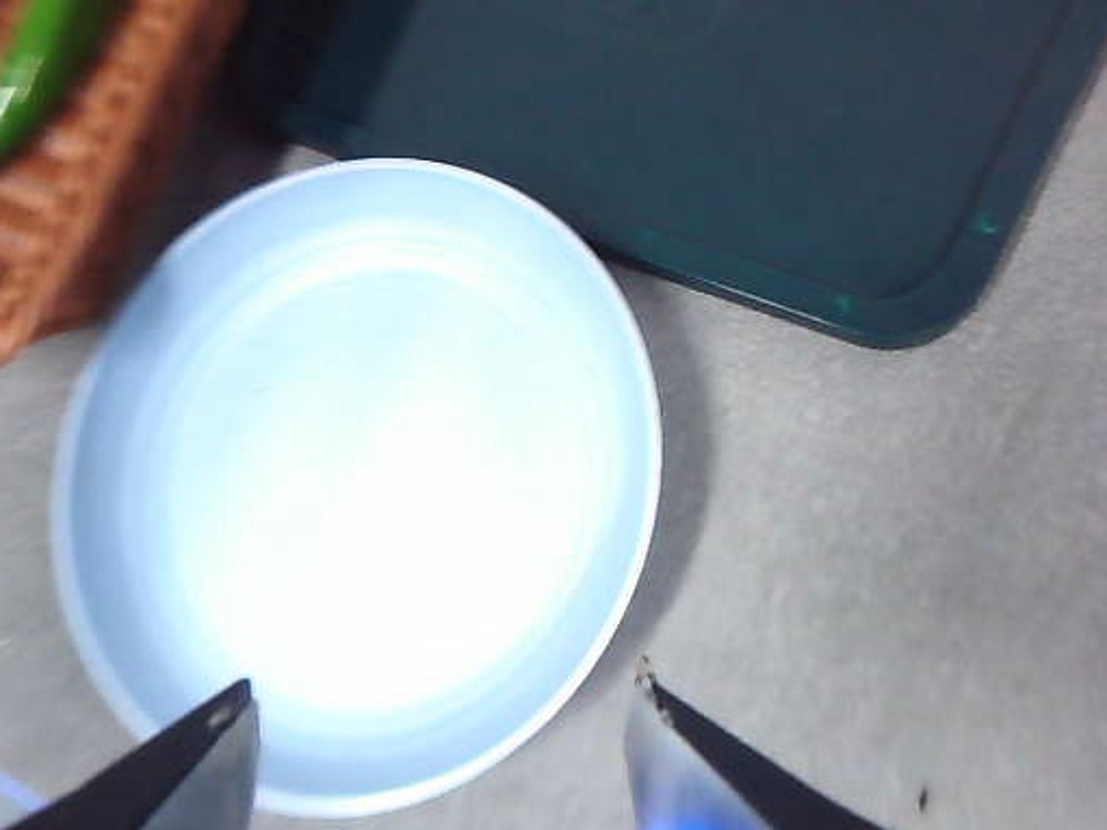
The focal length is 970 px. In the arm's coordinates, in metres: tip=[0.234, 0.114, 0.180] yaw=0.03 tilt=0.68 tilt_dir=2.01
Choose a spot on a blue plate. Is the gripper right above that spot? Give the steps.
Blue plate: at (365, 475)
Where the gripper would land: (623, 758)
Gap right in the picture ~ -0.080 m
Gap up in the picture ~ 0.088 m
Picture right, in the arm's axes = (cos(yaw), sin(yaw)) = (cos(0.03), sin(0.03)) = (1.000, 0.030)
Picture up, in the arm's axes = (-sin(yaw), cos(yaw)) = (-0.030, 1.000)
Move = gap right * picture right + gap up * picture up = -0.080 * (1.000, 0.030) + 0.088 * (-0.030, 1.000) = (-0.083, 0.086) m
New position = tip + move = (0.234, 0.114) + (-0.083, 0.086) = (0.151, 0.200) m
Length of the move = sqrt((-0.083)**2 + 0.086**2) = 0.120 m
Lined up (within 0.02 m)? 0.120 >= 0.02, so no
